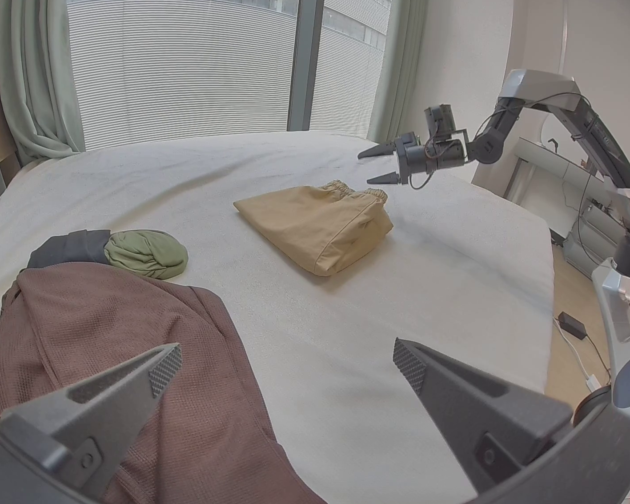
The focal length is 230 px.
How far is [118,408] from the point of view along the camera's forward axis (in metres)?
0.047

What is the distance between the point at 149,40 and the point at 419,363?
1.404 m

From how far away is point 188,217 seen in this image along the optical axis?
16.15 inches

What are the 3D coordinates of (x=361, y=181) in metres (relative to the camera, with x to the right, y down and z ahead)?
(0.154, -0.227, 0.726)

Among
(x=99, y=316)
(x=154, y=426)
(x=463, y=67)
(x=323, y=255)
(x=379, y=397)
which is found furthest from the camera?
(x=463, y=67)

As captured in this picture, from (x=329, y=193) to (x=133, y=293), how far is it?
41.3cm

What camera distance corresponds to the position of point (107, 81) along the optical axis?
0.609 meters

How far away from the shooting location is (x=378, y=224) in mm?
437

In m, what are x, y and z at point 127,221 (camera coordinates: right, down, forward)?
(-0.364, -0.055, 0.358)

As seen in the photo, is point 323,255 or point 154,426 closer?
point 154,426

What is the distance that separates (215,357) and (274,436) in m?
0.098

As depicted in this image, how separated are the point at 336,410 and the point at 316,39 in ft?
5.521

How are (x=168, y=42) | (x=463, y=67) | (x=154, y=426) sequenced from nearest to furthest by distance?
1. (x=154, y=426)
2. (x=168, y=42)
3. (x=463, y=67)

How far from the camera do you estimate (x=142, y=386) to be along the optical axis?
2.39 inches

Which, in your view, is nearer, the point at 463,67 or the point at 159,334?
the point at 159,334

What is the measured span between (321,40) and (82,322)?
5.739 feet

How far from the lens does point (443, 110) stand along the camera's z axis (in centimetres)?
36.5

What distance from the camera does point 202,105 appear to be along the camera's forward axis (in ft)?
3.301

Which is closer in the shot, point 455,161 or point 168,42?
point 455,161

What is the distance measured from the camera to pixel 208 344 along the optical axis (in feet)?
0.723

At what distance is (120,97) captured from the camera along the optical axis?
696 mm

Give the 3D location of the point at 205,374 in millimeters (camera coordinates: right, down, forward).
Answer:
(-102, 122, 195)

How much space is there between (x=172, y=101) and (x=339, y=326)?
4.217 ft
